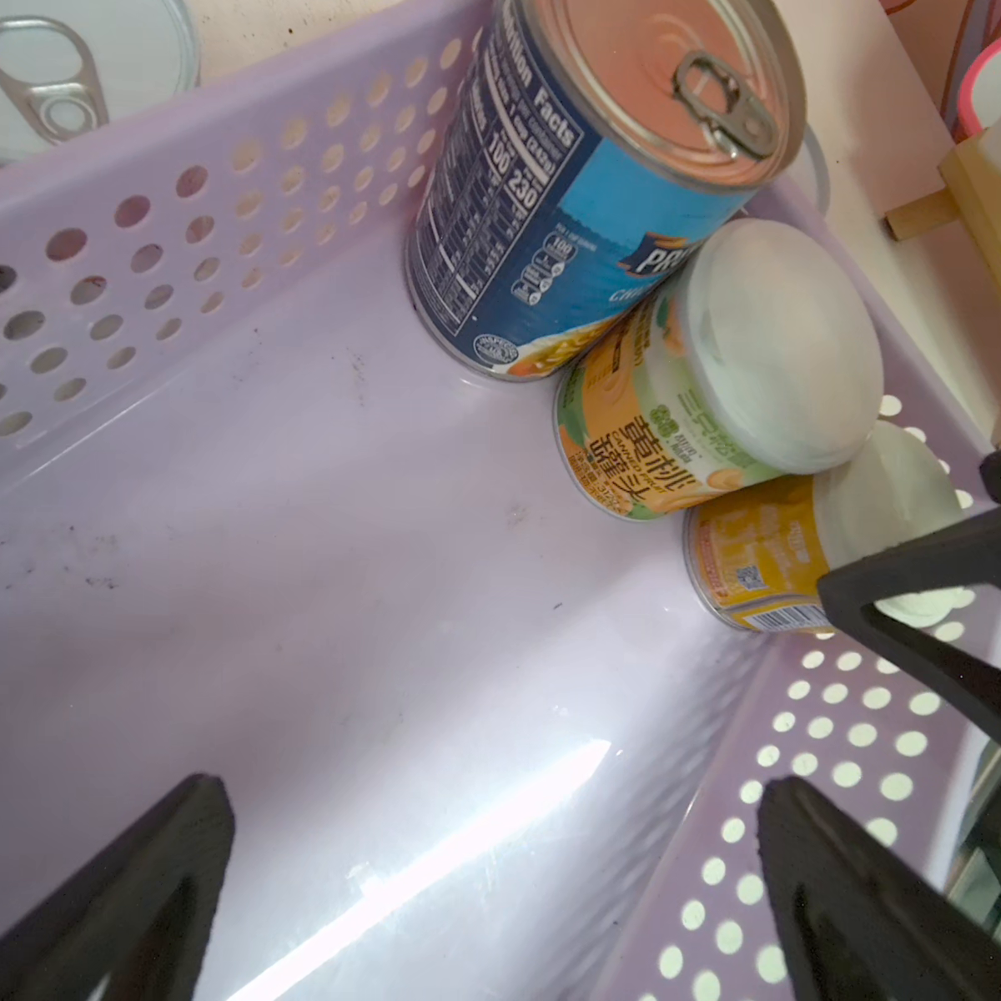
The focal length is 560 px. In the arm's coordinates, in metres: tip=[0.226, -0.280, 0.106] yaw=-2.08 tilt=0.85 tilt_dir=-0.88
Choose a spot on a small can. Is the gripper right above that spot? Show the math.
Small can: at (631, 116)
Where the gripper would land: (379, 749)
Offset right in the image ≈ 0.026 m
Offset up in the image ≈ 0.132 m
Image right, in the arm's axes = (cos(yaw), sin(yaw)) = (cos(-2.08), sin(-2.08)) = (-0.487, -0.873)
Image up, in the arm's axes = (-sin(yaw), cos(yaw)) = (0.873, -0.487)
Move = offset right * image right + offset up * image up = 0.026 * (-0.487, -0.873) + 0.132 * (0.873, -0.487) = (0.103, -0.087) m
New position = tip + move = (0.226, -0.280) + (0.103, -0.087) = (0.329, -0.367) m
Distance to move = sqrt(0.103^2 + (-0.087)^2) = 0.135 m
Lined up (within 0.02 m)? 0.135 >= 0.02, so no
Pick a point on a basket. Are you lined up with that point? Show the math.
Basket: at (81, 557)
Where the gripper would land: (379, 749)
Offset right in the image ≈ -0.088 m
Offset up in the image ≈ 0.051 m
Image right, in the arm's axes = (cos(yaw), sin(yaw)) = (cos(-2.08), sin(-2.08)) = (-0.487, -0.873)
Image up, in the arm's axes = (-sin(yaw), cos(yaw)) = (0.873, -0.487)
Move = offset right * image right + offset up * image up = -0.088 * (-0.487, -0.873) + 0.051 * (0.873, -0.487) = (0.087, 0.052) m
New position = tip + move = (0.226, -0.280) + (0.087, 0.052) = (0.313, -0.228) m
Distance to move = sqrt(0.087^2 + 0.052^2) = 0.101 m
Lined up (within 0.02 m)? 0.101 >= 0.02, so no
